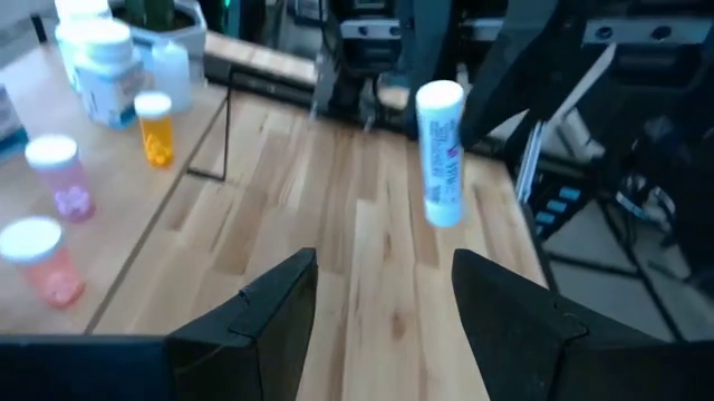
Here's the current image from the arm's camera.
**How far back from the lens is point [21, 265]?**
about 191 mm

**How big is the depth gap between point [607, 221] and point [483, 344]?**
about 2192 mm

**How far is point [394, 275] from me, looking through this camera?**
about 500 mm

**Say the depth of point [430, 287].**
about 503 mm

**Does point [370, 118] appear deeper in the image than point [606, 263]?**
nope

